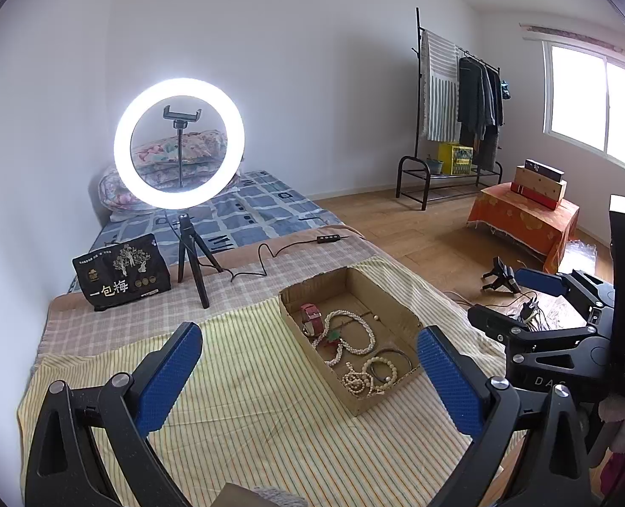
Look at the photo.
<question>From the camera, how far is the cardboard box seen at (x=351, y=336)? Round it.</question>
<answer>45 cm</answer>
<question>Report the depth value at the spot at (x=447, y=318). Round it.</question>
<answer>47 cm</answer>
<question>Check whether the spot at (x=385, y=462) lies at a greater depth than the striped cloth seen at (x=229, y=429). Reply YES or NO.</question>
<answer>NO</answer>
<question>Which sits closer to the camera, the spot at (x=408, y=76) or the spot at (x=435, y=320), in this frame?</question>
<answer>the spot at (x=435, y=320)</answer>
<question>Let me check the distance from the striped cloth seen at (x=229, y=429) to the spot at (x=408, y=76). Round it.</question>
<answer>257 cm</answer>
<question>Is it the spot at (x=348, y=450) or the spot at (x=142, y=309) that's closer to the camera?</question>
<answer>the spot at (x=348, y=450)</answer>
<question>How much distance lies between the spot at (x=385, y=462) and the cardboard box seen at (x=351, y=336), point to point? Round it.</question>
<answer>23 cm</answer>
